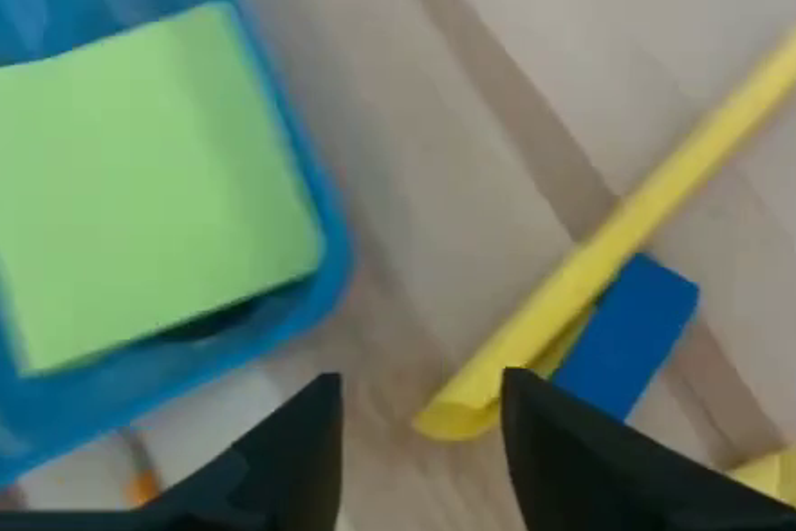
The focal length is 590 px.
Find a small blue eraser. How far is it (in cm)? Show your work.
Position in the image: (632, 333)
Endpoints: (593, 314), (665, 359)
Size in pixels = √((665 − 593)² + (359 − 314)²) = 85 px
True size ≈ 2.0 cm
Depth = focal length × true size / size in pixels = 590 × 2.0 / 85 = 13.9 cm
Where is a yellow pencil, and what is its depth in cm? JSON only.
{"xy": [632, 226], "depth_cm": 14.2}
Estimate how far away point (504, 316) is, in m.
0.154
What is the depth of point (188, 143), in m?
0.144
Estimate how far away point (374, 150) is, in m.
0.163
